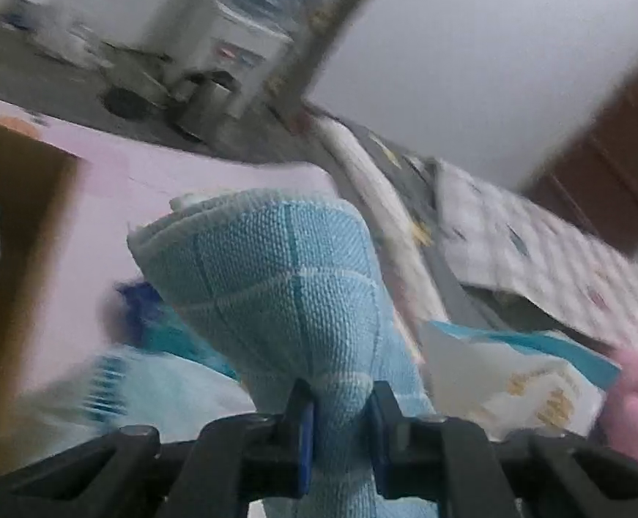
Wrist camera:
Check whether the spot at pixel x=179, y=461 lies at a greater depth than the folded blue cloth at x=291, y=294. No.
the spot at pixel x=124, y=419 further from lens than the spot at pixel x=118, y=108 No.
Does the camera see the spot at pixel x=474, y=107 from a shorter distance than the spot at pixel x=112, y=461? No.
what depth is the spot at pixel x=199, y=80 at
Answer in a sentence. The distance between the lens and the spot at pixel x=199, y=80 is 161.0 centimeters.
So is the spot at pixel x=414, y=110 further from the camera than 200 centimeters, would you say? Yes.
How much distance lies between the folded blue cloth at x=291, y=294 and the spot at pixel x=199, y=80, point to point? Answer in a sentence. Measured in 3D, the distance from the folded blue cloth at x=291, y=294 to the spot at pixel x=199, y=80 is 163.0 centimeters.
